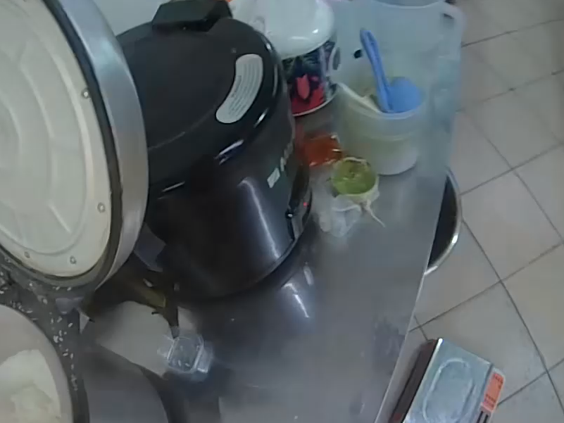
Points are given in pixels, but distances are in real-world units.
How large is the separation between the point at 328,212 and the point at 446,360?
854mm

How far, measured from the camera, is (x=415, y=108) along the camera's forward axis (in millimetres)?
792

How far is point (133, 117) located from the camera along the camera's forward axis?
0.928ft

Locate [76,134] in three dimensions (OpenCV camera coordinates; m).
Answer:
(-0.153, -0.064, 0.302)

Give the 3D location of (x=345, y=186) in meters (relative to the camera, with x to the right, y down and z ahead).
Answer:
(0.121, -0.049, 0.823)

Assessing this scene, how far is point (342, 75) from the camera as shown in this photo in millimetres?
878

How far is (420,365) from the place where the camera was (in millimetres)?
1307

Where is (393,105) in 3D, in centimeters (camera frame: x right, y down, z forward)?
(21.1, -19.8, 77.4)

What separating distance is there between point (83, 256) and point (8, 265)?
0.514 ft

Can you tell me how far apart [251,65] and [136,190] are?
30.6cm

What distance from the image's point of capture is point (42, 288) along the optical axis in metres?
0.42

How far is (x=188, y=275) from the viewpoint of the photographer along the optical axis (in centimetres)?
74.4

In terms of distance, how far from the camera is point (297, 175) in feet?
2.28

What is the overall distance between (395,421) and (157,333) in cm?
82.5

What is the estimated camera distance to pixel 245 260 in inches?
29.18

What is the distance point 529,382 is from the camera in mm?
1258
